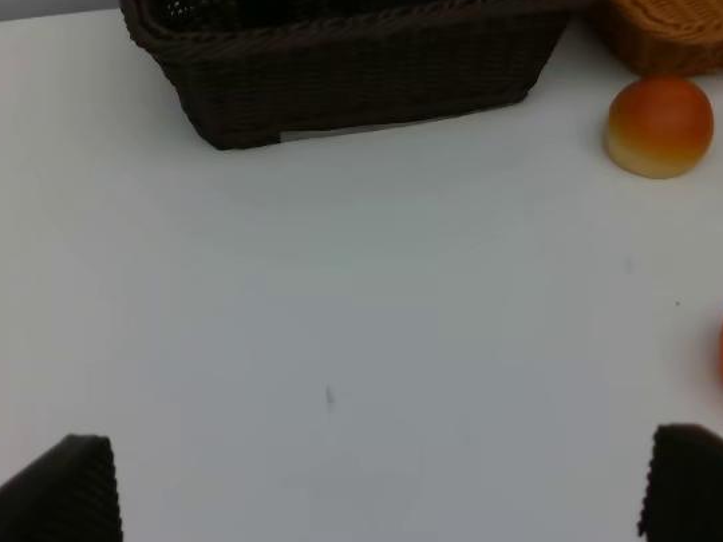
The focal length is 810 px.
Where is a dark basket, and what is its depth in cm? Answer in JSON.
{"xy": [469, 51], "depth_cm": 50.6}
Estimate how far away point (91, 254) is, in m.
0.477
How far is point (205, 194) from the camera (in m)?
0.510
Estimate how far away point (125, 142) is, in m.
0.537
